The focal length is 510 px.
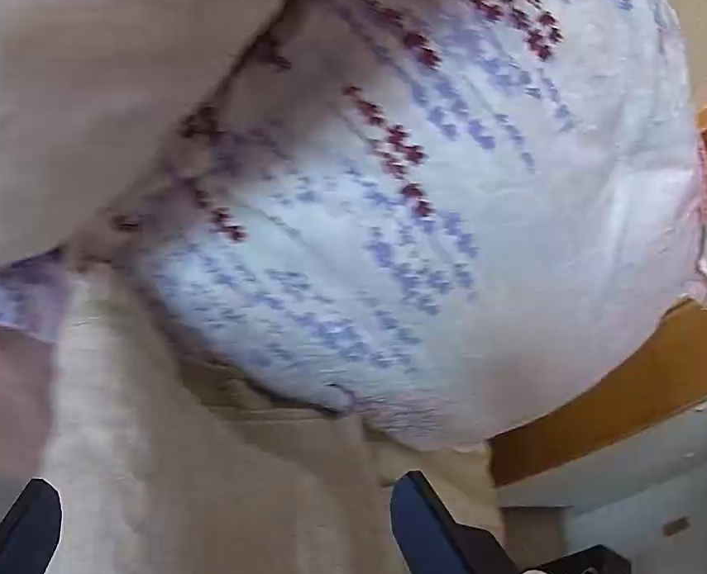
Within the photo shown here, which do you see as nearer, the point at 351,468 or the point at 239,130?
the point at 239,130

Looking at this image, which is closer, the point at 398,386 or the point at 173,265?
the point at 173,265

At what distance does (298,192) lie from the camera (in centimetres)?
20.5

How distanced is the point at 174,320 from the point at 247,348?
40mm

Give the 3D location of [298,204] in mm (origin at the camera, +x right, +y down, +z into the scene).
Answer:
(-21, -34, 207)

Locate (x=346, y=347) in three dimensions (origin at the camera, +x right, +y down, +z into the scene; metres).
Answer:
(-0.004, 0.031, 0.266)

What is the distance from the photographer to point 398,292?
0.24 m

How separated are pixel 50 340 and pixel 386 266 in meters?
0.16

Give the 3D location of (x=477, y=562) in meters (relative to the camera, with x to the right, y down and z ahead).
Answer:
(0.025, 0.048, 0.082)

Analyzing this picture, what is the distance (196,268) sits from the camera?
0.22m

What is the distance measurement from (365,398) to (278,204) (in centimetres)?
14.8

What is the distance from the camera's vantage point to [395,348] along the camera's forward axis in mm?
274

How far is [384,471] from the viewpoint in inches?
14.28

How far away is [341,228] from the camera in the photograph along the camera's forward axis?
217 mm

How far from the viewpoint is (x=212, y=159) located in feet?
0.65

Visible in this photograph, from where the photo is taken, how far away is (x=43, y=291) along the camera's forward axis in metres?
0.20

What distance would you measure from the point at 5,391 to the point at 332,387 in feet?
0.58

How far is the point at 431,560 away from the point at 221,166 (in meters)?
0.16

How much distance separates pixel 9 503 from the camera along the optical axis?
15.9cm
